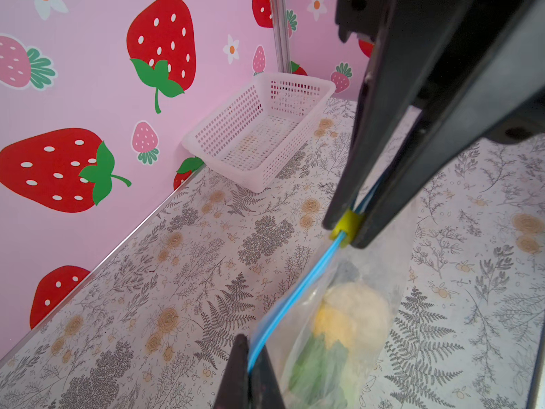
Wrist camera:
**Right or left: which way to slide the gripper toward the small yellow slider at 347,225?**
Right, judging by the image.

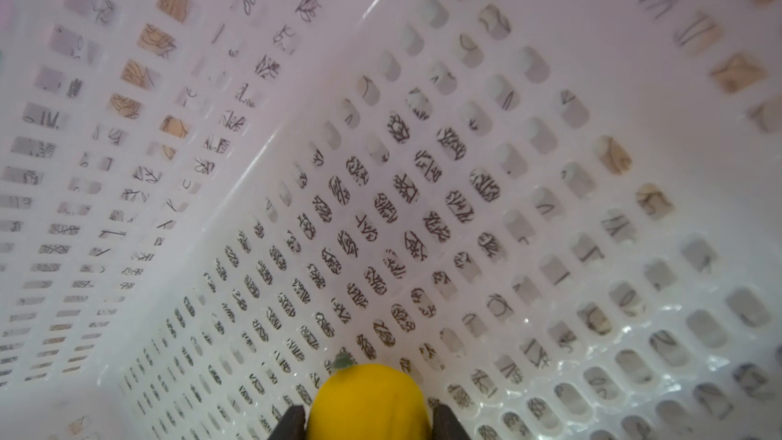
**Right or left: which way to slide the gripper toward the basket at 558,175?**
Right, judging by the image.

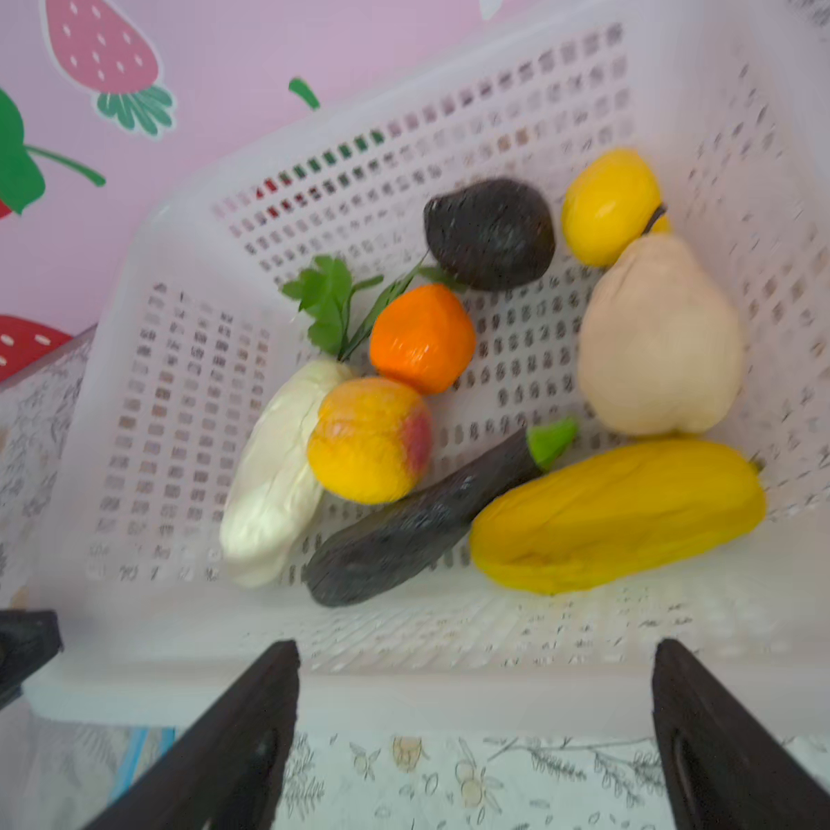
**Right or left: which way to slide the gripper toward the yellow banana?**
Right, judging by the image.

